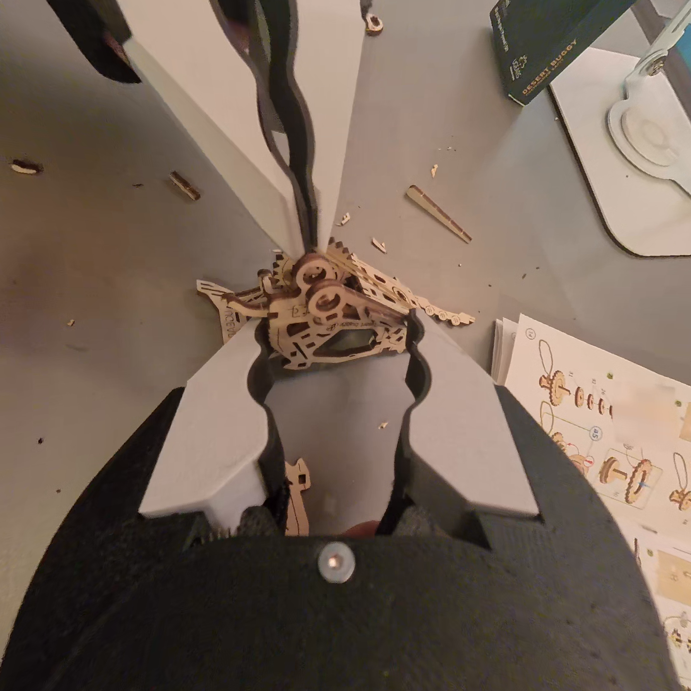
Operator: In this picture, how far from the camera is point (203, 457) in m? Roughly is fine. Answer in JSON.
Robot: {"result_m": 0.07}
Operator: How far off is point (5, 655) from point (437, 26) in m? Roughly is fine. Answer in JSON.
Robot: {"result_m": 0.40}
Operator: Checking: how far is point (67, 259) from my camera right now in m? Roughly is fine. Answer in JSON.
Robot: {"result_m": 0.14}
